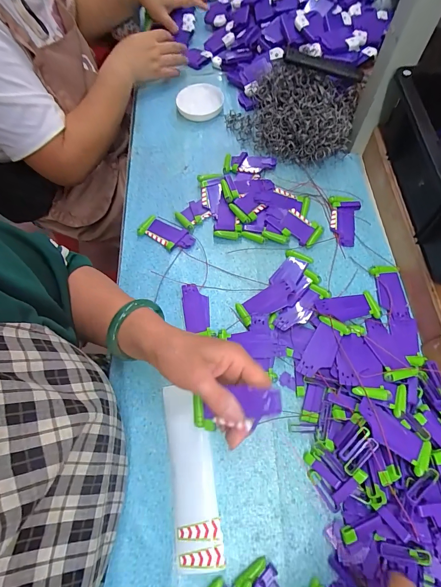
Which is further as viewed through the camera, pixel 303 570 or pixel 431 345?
pixel 431 345

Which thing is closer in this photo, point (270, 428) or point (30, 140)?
point (270, 428)

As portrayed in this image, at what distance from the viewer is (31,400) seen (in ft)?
0.766

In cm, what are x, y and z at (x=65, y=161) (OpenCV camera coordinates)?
(-27.7, -23.6, 56.9)

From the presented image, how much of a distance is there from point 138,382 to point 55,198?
560 mm

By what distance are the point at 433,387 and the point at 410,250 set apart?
18.2cm

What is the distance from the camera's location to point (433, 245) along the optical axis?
0.396 m

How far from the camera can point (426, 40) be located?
0.406m

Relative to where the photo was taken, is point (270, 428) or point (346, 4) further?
point (346, 4)

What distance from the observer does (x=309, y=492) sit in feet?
1.198

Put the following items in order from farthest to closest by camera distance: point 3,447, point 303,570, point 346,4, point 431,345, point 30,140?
point 346,4 > point 30,140 > point 431,345 > point 303,570 > point 3,447

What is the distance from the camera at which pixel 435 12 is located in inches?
14.82

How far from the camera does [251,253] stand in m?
0.498

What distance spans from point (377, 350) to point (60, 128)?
24.37 inches

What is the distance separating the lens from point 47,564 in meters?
0.230

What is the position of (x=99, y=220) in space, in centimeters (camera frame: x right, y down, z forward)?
(-28.9, -17.4, 75.7)

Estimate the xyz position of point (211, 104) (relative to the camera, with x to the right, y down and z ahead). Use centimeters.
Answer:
(-1.7, -37.0, 62.2)

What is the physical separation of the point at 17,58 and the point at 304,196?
19.87 inches

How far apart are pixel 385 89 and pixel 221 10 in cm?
49.3

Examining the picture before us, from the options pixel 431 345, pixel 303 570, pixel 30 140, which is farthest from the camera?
pixel 30 140

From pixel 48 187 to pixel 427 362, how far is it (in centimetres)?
78.8

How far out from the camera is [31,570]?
220 millimetres

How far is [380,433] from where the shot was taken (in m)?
0.357
